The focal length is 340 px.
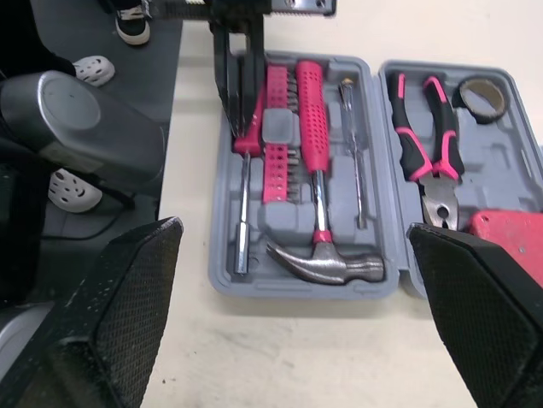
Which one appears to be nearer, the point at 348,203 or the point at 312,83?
the point at 348,203

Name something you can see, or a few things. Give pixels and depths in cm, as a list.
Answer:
- tape roll (481, 87): 28.6 cm

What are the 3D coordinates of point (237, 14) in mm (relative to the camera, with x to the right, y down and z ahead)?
(-21, -116, 205)

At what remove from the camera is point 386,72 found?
0.29m

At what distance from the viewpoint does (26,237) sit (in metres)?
0.29

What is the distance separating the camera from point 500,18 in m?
0.35

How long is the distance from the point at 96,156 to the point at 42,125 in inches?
2.20

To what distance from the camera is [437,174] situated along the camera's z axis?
0.818 feet

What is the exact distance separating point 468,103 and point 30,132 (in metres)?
0.39

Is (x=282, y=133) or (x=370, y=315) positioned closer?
(x=370, y=315)

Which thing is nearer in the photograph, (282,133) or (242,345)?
(242,345)

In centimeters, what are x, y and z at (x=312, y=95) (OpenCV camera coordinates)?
(3.2, -8.6, 26.6)

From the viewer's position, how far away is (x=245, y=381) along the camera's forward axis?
0.658ft

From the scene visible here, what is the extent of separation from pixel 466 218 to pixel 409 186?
0.05m

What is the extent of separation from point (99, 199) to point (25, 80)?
2.312ft

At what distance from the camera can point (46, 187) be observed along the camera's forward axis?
32.3 centimetres

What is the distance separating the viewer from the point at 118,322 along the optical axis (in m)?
0.06

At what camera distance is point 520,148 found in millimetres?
264
